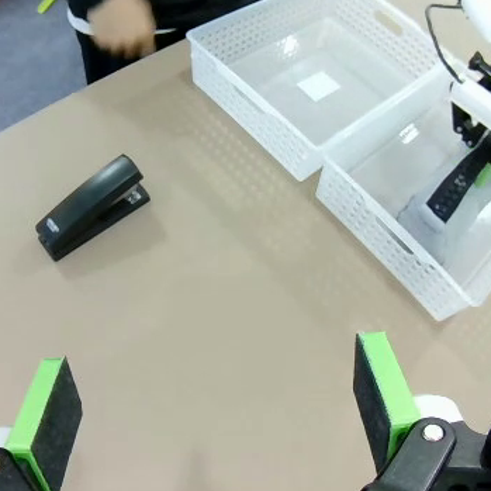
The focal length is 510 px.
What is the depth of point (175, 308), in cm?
47.5
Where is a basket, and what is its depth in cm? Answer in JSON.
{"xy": [300, 64], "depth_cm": 65.6}
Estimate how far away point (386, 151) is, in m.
0.586
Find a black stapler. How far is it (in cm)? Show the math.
Position in the image: (111, 194)
Edge pixels: (40, 241), (141, 174)
Size in the image = √((141 − 40)² + (241 − 174)²) = 121 px
Actual size ≈ 11.5 cm
Depth = focal length × actual size / size in the image = 510 × 11.5 / 121 = 48.5 cm
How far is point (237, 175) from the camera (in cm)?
55.7
